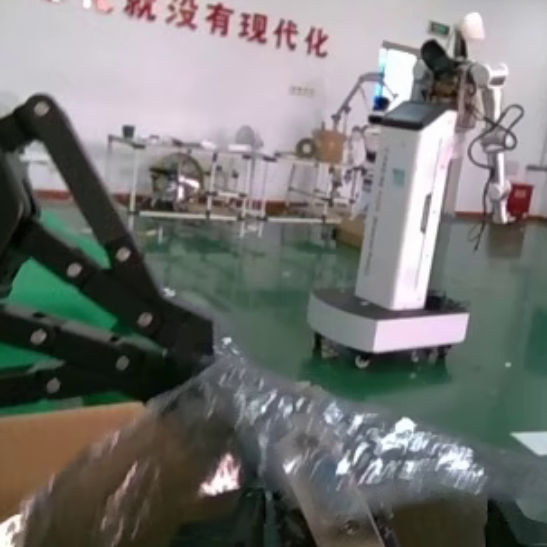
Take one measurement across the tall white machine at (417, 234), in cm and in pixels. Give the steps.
Actual size ≈ 136.2 cm
Opposite edges: (374, 356), (479, 64)
Apparent size = √((479 - 374)² + (356 - 64)²) = 310 px
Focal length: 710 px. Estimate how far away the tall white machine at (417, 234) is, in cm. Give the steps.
Distance = focal length · actual size / apparent size = 710 · 136.2 / 310 = 311.9 cm
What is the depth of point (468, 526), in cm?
15.5
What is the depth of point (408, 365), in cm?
326.7
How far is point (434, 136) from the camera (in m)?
3.022
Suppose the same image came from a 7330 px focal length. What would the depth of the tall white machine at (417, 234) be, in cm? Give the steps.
Distance = focal length · actual size / apparent size = 7330 · 136.2 / 310 = 3220.5 cm
